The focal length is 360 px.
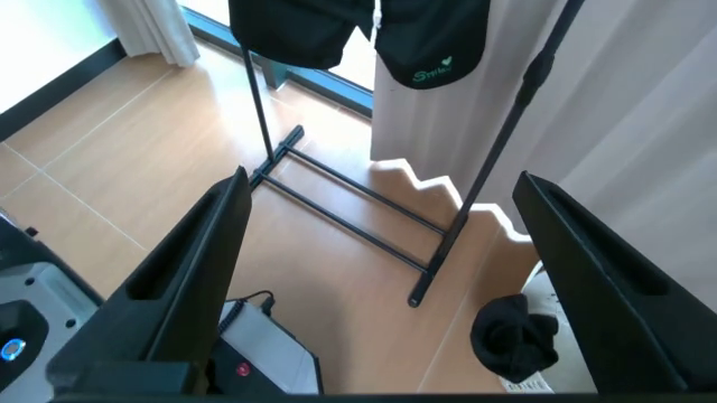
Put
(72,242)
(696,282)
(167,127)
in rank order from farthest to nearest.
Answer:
(167,127) → (72,242) → (696,282)

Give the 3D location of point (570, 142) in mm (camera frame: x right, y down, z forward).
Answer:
(535, -153, 904)

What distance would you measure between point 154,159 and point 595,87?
1.475 meters

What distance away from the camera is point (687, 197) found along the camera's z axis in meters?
0.828

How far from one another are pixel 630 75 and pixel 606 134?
0.507 feet

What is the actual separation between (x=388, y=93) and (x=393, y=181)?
1.276 ft

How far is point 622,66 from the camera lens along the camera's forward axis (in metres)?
0.709

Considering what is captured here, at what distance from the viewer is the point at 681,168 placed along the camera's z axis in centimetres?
78.5

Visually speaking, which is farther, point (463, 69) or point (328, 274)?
point (328, 274)

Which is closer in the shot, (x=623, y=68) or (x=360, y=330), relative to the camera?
(x=623, y=68)

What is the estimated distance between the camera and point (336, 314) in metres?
1.172

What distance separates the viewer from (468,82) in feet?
3.171

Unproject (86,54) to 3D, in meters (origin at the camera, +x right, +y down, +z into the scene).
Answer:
(-1.224, -0.673, 1.601)

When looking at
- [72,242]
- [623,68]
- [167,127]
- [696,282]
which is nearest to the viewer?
[623,68]

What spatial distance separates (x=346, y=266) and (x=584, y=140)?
0.793 metres

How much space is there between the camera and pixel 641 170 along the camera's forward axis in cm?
84.9

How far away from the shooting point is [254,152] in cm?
145.0

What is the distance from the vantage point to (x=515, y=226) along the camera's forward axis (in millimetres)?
1271

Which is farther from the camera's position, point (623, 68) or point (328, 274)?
point (328, 274)

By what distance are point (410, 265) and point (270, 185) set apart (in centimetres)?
60.9

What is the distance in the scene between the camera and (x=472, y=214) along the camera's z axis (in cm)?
133.6

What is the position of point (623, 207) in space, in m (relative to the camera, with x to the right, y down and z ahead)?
(0.703, 0.011, 0.950)

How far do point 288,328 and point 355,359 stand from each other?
0.232 meters
